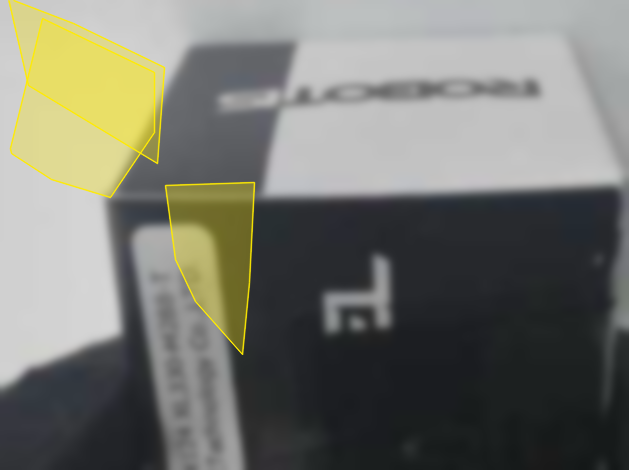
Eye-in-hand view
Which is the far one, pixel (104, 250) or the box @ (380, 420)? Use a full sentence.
Depth comparison of pixel (104, 250) and the box @ (380, 420): the farther is pixel (104, 250).
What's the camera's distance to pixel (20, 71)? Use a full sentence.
The camera is separated from pixel (20, 71) by 17.5 centimetres.
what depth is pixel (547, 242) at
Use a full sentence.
In camera coordinates, pixel (547, 242) has a depth of 13.3 centimetres.
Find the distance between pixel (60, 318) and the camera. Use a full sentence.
From where the picture was taken, pixel (60, 318) is about 18.9 centimetres away.
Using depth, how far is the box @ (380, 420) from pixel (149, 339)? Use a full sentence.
Pixel (149, 339) lies at a distance from the box @ (380, 420) of about 2.5 centimetres.
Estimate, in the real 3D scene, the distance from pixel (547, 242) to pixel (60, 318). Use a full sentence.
The Euclidean distance from pixel (547, 242) to pixel (60, 318) measures 8.1 centimetres.
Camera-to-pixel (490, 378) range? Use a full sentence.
Relative to the camera, pixel (490, 378) sits at a depth of 14.0 centimetres.
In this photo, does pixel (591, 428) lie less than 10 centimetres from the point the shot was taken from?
Nope.
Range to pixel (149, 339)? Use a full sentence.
From the look of it, pixel (149, 339) is 14.0 centimetres from the camera.
